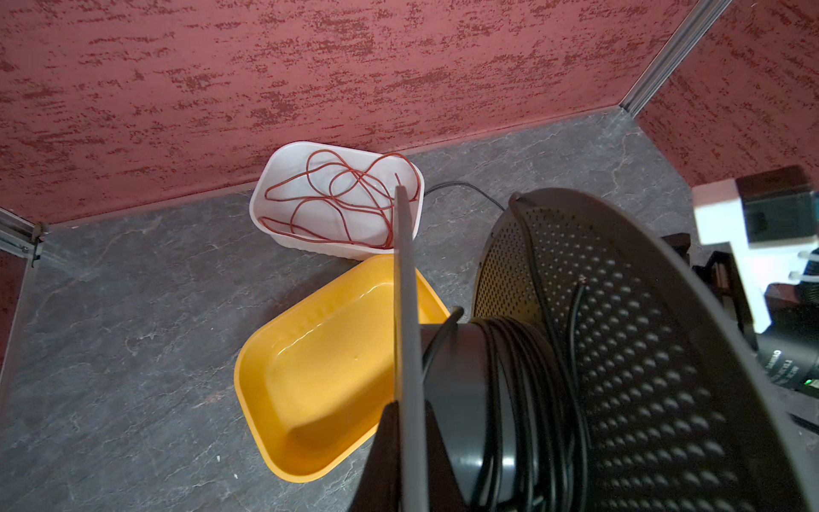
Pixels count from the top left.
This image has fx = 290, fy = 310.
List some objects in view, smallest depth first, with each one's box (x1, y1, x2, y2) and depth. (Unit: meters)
- yellow plastic tray: [235, 255, 448, 483]; 0.376 m
- white plastic tray: [249, 141, 424, 260]; 0.462 m
- red cord: [258, 149, 421, 249]; 0.496 m

